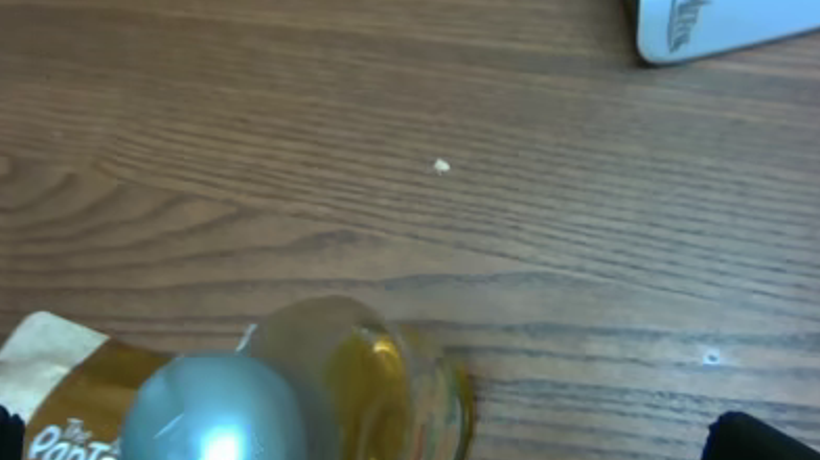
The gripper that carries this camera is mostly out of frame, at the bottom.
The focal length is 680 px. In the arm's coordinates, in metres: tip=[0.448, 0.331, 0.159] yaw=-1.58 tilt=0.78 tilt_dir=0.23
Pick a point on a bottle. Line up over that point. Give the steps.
Bottle: pixel (385, 406)
Going straight down, the gripper lands at: (470, 431)
Error right in the picture ~ -0.008 m
Error up in the picture ~ 0.006 m
Picture right, in the arm's axes = (cos(yaw), sin(yaw)) = (cos(-1.58), sin(-1.58)) = (-0.009, -1.000)
Picture up, in the arm's axes = (-sin(yaw), cos(yaw)) = (1.000, -0.009)
Move = error right * picture right + error up * picture up = -0.008 * (-0.009, -1.000) + 0.006 * (1.000, -0.009) = (0.006, 0.008) m
Target = tip + move = (0.448, 0.331) + (0.006, 0.008) = (0.454, 0.339) m
Distance to move = sqrt(0.006**2 + 0.008**2) = 0.010 m
Already lined up (within 0.02 m)? 0.010 < 0.02, so yes
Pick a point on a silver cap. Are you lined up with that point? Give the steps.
Silver cap: pixel (218, 448)
Going straight down, the gripper lands at: (470, 431)
Error right in the picture ~ -0.022 m
Error up in the picture ~ -0.001 m
Picture right, in the arm's axes = (cos(yaw), sin(yaw)) = (cos(-1.58), sin(-1.58)) = (-0.009, -1.000)
Picture up, in the arm's axes = (-sin(yaw), cos(yaw)) = (1.000, -0.009)
Move = error right * picture right + error up * picture up = -0.022 * (-0.009, -1.000) + (-0.001) * (1.000, -0.009) = (-0.001, 0.022) m
Target = tip + move = (0.448, 0.331) + (-0.001, 0.022) = (0.447, 0.353) m
Distance to move = sqrt((-0.001)**2 + 0.022**2) = 0.022 m
Lined up (within 0.02 m)? 0.022 >= 0.02, so no
